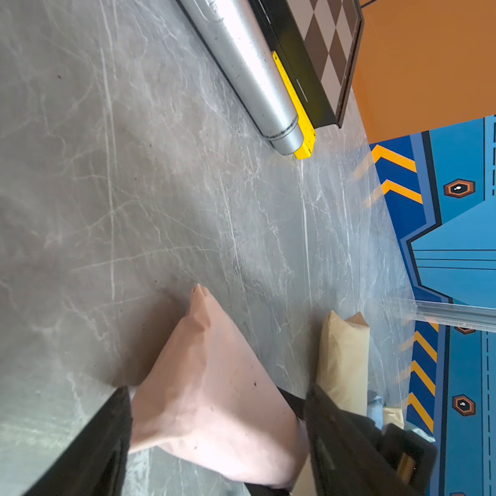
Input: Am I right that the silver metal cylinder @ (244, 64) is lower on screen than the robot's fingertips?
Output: no
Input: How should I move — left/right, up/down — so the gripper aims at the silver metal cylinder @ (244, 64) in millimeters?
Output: 16 right, 104 up
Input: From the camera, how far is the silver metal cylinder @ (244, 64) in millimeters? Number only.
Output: 185
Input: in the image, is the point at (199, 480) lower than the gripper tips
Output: yes
